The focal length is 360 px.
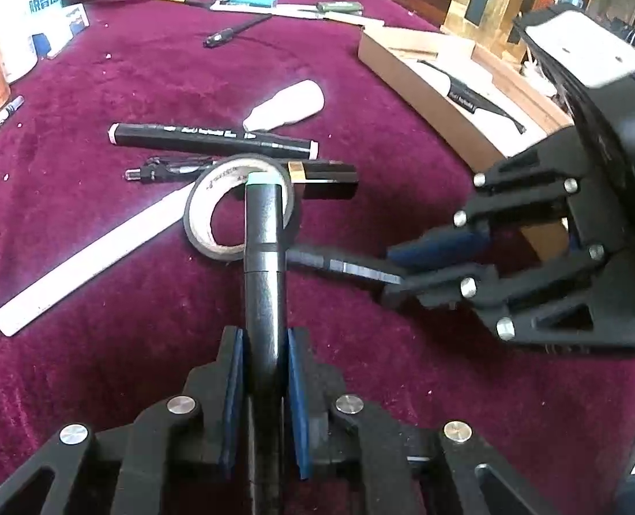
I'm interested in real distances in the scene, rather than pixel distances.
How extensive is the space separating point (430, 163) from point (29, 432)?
310 millimetres

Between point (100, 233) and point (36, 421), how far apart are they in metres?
0.110

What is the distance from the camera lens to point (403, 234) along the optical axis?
0.217 metres

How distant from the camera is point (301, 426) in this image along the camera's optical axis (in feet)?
0.256

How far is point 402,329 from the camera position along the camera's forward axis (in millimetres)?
180

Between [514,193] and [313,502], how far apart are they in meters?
0.170

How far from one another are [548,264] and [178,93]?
0.936ft

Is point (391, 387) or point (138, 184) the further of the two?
point (138, 184)

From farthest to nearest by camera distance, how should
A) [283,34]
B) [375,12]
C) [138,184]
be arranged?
[375,12]
[283,34]
[138,184]

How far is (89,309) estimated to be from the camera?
0.148 m

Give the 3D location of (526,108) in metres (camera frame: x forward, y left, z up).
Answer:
(0.372, -0.277, 0.183)

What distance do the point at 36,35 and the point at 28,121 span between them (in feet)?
0.530

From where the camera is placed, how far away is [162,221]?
0.175 m

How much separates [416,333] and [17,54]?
0.437 metres

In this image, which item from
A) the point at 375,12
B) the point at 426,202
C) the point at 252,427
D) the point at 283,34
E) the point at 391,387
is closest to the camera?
the point at 252,427

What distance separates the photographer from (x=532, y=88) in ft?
1.162

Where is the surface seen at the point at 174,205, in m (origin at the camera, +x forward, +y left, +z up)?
(0.180, 0.077, 0.028)

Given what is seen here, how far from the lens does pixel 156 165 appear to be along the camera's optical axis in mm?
196

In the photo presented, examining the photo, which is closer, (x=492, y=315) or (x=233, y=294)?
(x=492, y=315)

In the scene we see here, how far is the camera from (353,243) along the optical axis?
8.06 inches

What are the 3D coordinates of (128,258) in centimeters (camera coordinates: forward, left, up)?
(16.9, 9.9, -0.1)

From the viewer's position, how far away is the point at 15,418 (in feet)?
0.349

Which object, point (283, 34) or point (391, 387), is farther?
point (283, 34)
